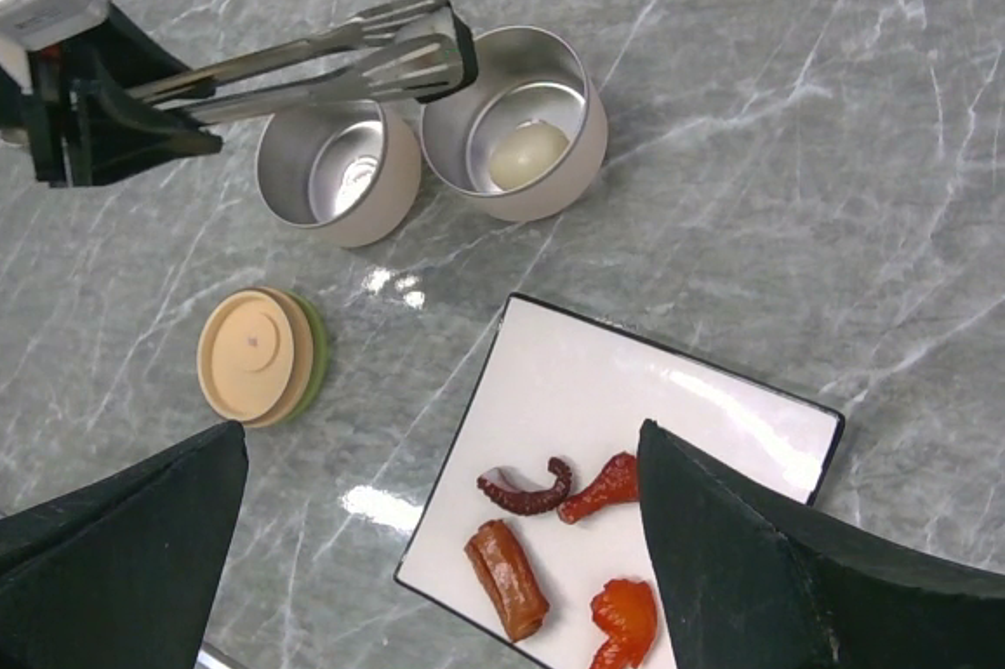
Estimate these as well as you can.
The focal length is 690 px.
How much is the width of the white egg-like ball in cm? To grasp the white egg-like ball, the gripper must open about 5.4 cm.
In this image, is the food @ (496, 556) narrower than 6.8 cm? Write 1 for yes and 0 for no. 1
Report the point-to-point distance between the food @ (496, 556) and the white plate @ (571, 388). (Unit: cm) A straight line from the food @ (496, 556) to the white plate @ (571, 388) would be 11.9 cm long.
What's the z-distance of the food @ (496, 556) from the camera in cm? The food @ (496, 556) sits 44.0 cm from the camera.
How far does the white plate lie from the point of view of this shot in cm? The white plate appears at a camera distance of 44.5 cm.
